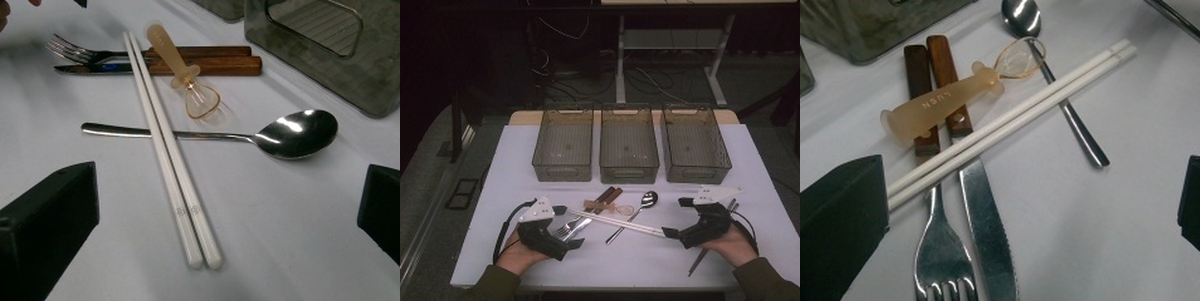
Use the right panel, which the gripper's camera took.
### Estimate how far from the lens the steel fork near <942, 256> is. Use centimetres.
13.3

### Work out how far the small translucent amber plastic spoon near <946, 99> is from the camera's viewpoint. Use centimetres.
16.8

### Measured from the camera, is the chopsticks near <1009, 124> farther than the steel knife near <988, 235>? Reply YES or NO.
YES

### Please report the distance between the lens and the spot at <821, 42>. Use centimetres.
21.7

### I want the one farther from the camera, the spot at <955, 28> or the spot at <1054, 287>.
spot at <955, 28>

